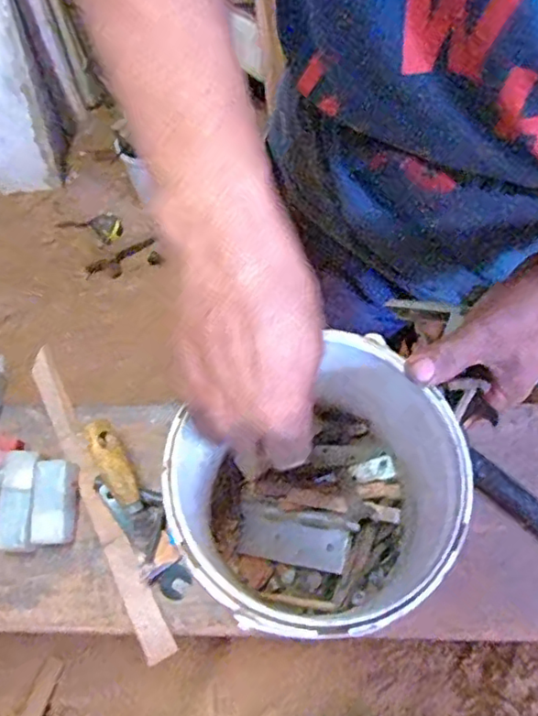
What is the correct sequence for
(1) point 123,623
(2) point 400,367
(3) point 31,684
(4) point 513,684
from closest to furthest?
1. (2) point 400,367
2. (1) point 123,623
3. (4) point 513,684
4. (3) point 31,684

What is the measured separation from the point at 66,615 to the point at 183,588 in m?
0.102

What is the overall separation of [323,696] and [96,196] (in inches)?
53.29

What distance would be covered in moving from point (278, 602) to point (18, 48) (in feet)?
4.570

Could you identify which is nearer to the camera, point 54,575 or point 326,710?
point 54,575

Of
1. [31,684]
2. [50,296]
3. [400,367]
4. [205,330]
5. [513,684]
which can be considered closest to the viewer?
[205,330]

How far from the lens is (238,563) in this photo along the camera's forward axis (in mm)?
501

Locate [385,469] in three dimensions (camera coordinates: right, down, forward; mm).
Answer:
(96, 92, 494)

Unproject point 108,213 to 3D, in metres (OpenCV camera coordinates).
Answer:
(-0.419, -0.378, 1.559)

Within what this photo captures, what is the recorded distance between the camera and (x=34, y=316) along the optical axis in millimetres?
1443

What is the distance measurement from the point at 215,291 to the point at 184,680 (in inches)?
21.49

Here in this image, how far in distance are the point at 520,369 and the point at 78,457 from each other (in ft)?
1.276

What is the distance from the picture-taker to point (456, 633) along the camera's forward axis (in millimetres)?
504

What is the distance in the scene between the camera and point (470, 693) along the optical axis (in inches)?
22.89

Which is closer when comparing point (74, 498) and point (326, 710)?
point (74, 498)

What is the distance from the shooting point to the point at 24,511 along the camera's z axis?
517mm

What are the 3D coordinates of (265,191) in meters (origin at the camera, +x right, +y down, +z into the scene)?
(-0.002, -0.077, 0.276)

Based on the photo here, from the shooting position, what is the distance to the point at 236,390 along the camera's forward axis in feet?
0.937

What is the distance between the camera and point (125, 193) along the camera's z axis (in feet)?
5.197

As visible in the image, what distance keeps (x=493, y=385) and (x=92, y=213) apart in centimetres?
137.3

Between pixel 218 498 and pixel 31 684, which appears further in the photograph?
pixel 31 684

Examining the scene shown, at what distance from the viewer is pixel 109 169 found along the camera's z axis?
5.290ft

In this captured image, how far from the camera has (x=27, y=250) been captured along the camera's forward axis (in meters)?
1.524
